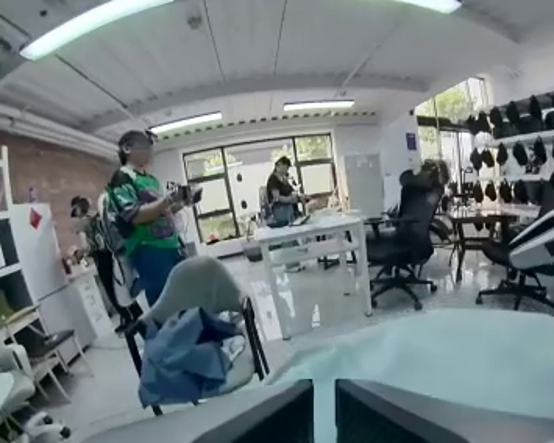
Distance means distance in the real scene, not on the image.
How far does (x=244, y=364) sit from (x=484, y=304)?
1.916 m

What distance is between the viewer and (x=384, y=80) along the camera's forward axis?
3.549 m

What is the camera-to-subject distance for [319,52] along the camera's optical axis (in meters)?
2.865

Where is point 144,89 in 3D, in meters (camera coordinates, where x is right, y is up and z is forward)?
(-1.860, 1.851, 3.085)

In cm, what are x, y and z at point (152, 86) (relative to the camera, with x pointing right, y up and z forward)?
(-173.2, 186.7, 306.0)

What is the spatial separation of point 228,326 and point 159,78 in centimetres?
334.4

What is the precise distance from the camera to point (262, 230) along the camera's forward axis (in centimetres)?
189.7

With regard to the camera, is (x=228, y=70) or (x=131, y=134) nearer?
(x=131, y=134)

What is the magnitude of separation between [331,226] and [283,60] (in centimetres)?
269.8

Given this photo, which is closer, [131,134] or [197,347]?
[197,347]

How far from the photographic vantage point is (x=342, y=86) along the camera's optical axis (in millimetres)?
3537

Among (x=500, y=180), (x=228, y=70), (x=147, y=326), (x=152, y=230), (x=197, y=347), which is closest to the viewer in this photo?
(x=197, y=347)

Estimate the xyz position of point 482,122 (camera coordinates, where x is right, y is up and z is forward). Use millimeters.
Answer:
(2345, 1334, 2146)

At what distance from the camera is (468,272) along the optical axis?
206.8 cm

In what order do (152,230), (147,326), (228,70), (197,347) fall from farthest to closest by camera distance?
(228,70)
(152,230)
(147,326)
(197,347)

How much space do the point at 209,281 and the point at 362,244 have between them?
110.7cm

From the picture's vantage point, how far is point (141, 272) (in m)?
1.529

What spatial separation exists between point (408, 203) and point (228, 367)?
2.035 m

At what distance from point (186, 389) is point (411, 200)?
2.192 m

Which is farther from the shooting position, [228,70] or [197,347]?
[228,70]

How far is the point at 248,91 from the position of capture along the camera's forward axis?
11.358 feet

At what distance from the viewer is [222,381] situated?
2.165 ft

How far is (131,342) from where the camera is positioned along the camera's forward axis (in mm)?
803
